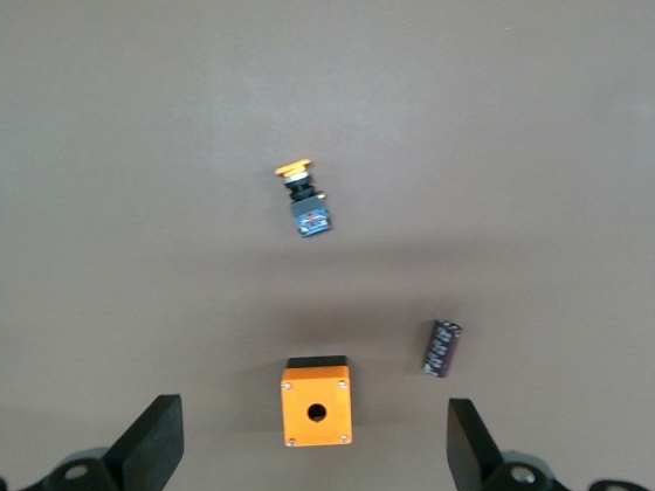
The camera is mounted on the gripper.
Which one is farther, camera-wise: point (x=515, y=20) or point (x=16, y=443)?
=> Point (x=16, y=443).
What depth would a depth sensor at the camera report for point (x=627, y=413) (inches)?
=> Approximately 21.6 inches.
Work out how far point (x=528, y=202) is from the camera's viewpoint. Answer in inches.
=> Approximately 20.0 inches.
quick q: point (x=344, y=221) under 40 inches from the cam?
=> Yes.
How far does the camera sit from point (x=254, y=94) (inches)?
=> Approximately 19.5 inches.
